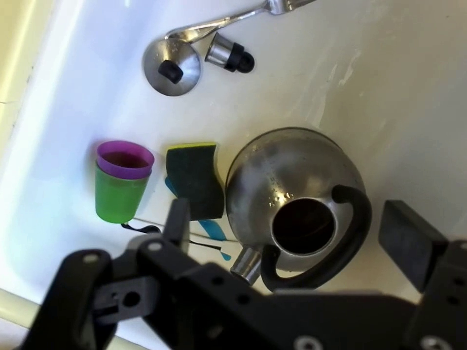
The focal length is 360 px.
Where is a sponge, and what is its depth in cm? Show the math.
Location: (189, 166)
Opposite edges: (189, 143), (201, 219)
Size in the image = √((201 − 189)² + (219 − 143)²) = 77 px
Real size ≈ 11.7 cm
Depth = focal length × real size ÷ size in the image = 360 × 11.7 ÷ 77 = 54.7 cm
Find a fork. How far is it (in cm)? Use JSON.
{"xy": [196, 32], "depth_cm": 46.8}
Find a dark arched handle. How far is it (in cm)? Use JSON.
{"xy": [310, 278], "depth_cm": 32.7}
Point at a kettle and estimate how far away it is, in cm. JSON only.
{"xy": [297, 203], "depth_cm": 43.2}
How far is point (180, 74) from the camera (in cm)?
45.3
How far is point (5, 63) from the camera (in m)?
0.31
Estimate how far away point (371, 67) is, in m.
0.48
